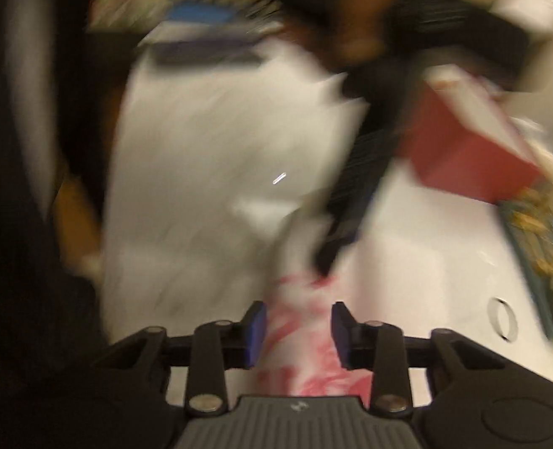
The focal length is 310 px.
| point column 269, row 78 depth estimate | 41.0 cm |
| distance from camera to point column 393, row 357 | 7.2 cm |
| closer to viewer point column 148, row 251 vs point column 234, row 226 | Point column 148, row 251 |
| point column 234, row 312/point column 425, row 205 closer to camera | Point column 234, row 312 |
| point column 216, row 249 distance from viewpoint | 23.9 cm |
